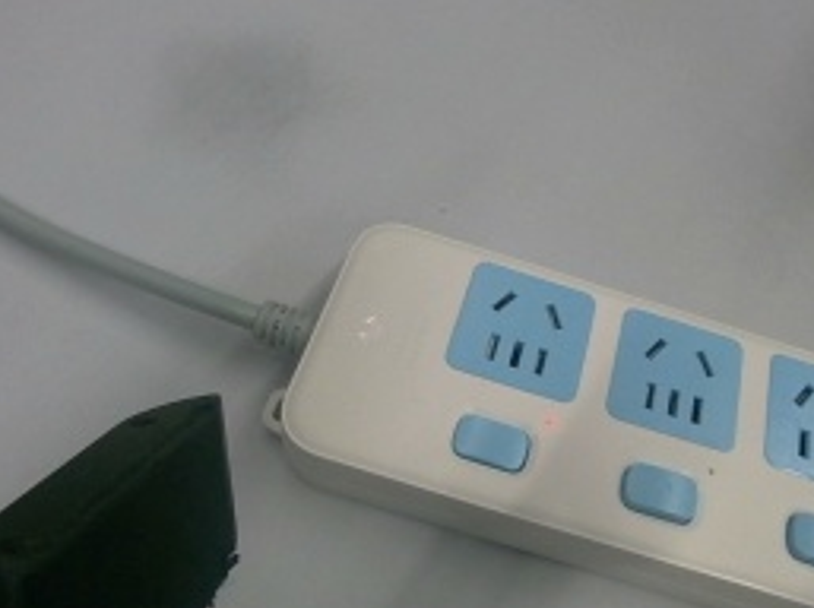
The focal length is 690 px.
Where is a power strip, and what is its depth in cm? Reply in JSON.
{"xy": [549, 416], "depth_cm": 17.1}
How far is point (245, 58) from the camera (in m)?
0.250
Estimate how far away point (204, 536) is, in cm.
8.4
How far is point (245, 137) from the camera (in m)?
0.234
